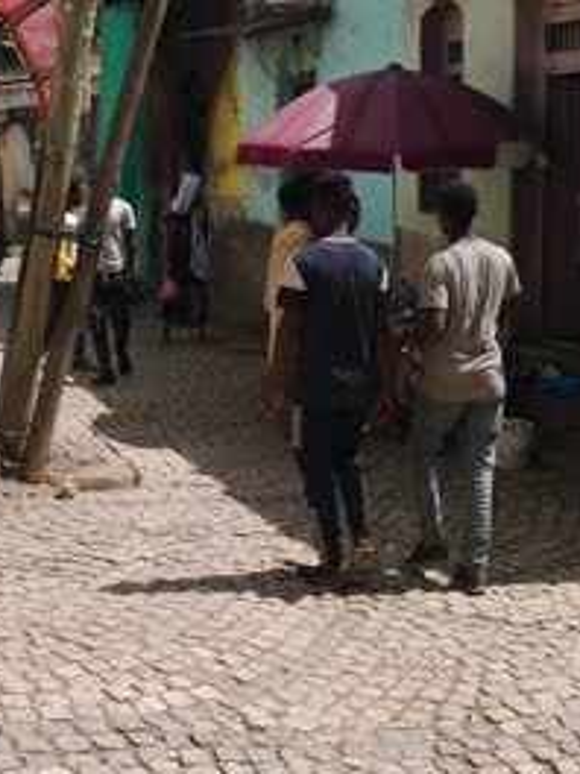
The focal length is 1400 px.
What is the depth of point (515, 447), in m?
7.705
